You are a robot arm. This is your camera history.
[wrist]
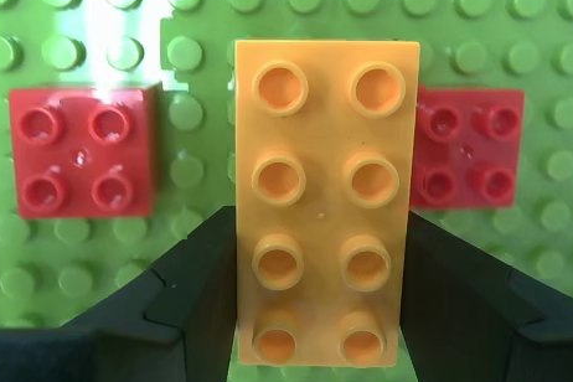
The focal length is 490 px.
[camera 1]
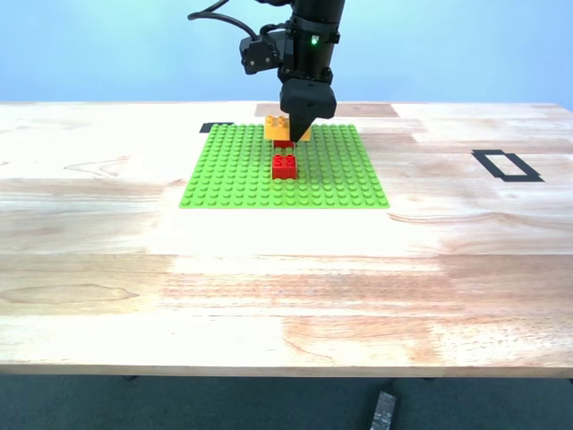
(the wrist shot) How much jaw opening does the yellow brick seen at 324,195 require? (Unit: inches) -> about 1.3 inches
